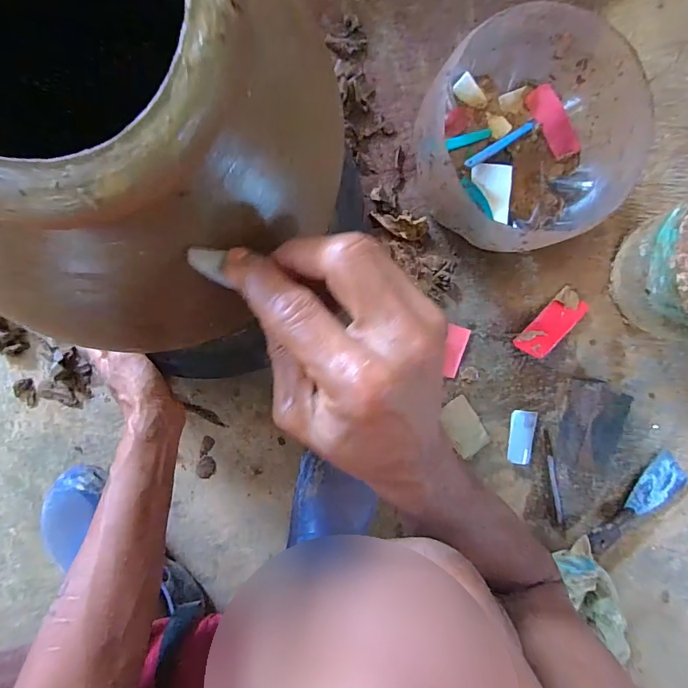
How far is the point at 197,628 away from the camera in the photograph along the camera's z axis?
0.443 metres

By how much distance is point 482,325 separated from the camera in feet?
1.941

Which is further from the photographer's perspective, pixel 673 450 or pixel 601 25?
pixel 673 450

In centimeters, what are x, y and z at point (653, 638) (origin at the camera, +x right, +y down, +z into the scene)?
(46.4, 44.2, 63.9)

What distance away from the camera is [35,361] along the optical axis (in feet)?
1.686

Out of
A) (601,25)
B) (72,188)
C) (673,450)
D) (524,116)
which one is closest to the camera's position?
(72,188)

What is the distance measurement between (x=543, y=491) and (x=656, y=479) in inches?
6.83

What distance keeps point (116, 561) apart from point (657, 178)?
2.648 ft

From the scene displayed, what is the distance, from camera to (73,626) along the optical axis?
304 millimetres

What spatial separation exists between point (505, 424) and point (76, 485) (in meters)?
0.567

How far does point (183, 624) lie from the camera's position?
0.441 meters

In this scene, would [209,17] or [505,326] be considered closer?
[209,17]

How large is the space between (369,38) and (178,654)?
2.460 ft

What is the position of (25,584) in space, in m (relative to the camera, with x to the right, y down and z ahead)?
(-0.417, 0.316, 0.523)

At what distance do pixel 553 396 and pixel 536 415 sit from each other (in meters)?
0.039

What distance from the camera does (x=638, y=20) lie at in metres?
0.598

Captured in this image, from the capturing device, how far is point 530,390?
608 mm

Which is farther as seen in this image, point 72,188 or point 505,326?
point 505,326

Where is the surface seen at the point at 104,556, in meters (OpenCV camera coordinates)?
(-0.199, 0.177, 0.334)

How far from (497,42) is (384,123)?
152 millimetres

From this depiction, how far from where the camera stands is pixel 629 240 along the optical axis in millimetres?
589

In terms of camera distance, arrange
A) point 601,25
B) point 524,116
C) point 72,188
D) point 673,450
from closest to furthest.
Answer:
1. point 72,188
2. point 601,25
3. point 524,116
4. point 673,450

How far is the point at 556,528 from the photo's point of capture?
2.027 ft
